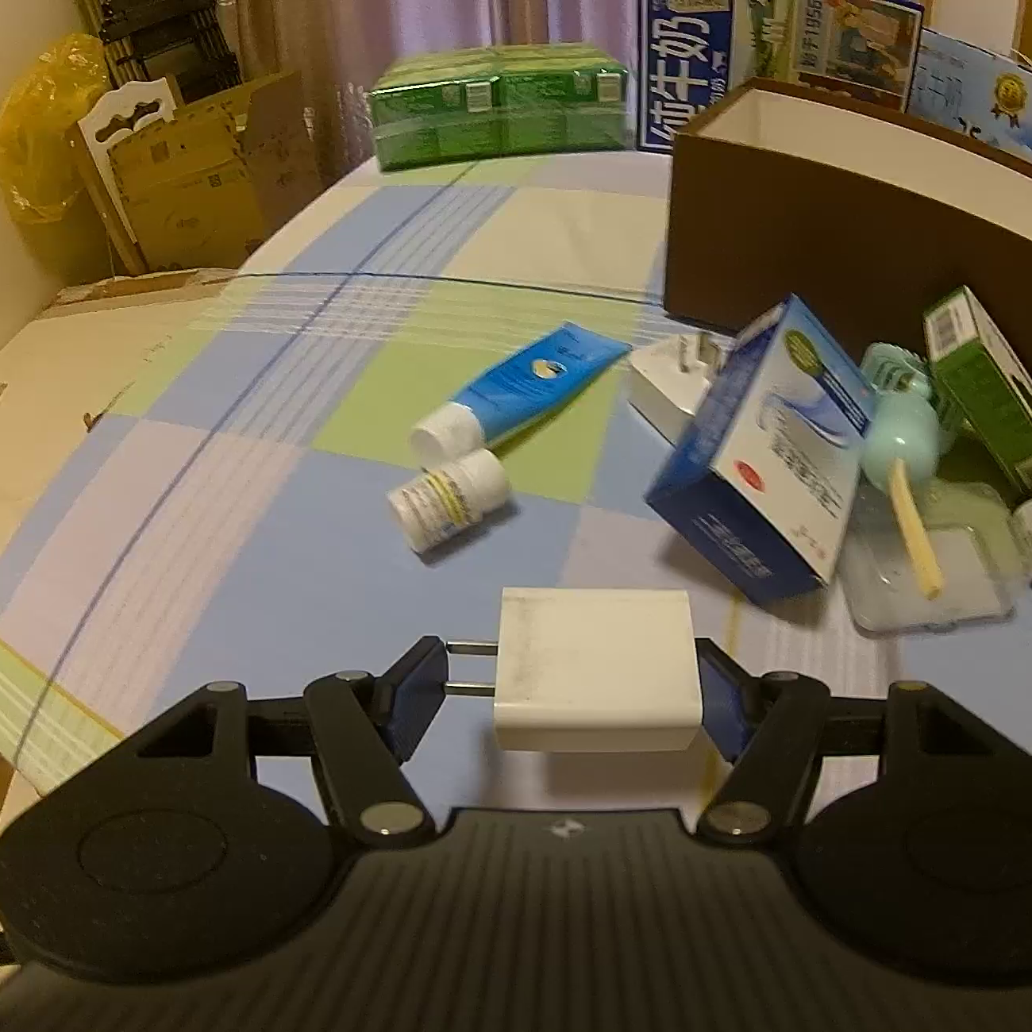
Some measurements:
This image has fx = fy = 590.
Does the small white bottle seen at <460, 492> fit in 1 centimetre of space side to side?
no

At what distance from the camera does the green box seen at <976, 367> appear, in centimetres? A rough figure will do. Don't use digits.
twenty-one centimetres

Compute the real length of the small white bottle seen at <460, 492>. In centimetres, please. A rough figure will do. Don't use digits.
five centimetres

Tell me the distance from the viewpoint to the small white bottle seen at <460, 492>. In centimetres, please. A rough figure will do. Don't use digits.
twenty-three centimetres

